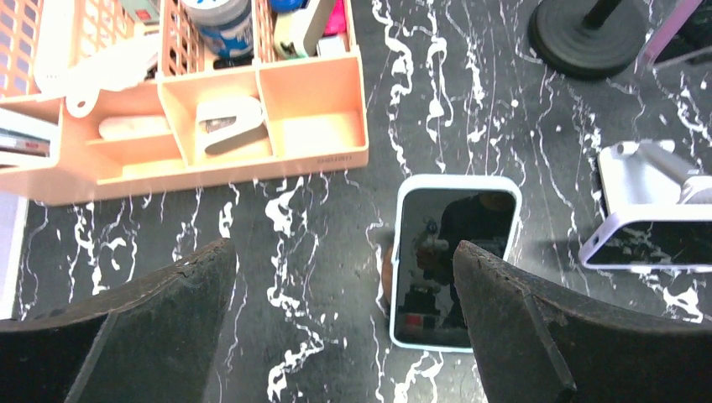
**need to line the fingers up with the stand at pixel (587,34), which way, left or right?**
right

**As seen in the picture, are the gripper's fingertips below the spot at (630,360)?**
no

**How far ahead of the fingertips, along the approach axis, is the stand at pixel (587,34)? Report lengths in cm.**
approximately 28.7 centimetres

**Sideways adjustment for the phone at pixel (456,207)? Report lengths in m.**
right: 0.069 metres

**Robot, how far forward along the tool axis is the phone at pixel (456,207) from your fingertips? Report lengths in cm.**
approximately 6.1 centimetres

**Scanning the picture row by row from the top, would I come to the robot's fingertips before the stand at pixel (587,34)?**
no

